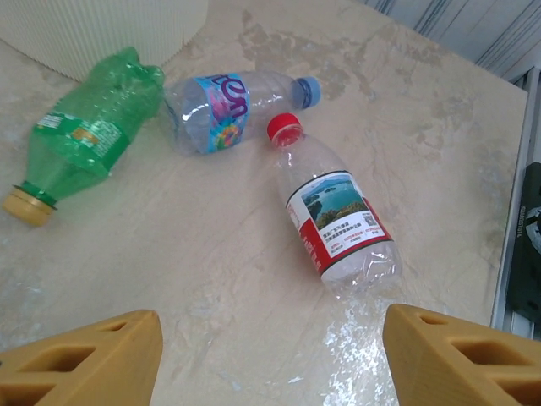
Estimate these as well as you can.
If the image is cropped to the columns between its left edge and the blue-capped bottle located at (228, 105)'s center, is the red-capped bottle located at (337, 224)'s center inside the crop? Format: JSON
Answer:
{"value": "no"}
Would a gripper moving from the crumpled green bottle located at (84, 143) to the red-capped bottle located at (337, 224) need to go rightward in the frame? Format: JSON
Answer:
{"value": "yes"}
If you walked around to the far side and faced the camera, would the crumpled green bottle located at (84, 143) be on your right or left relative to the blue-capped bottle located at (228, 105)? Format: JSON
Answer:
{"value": "right"}
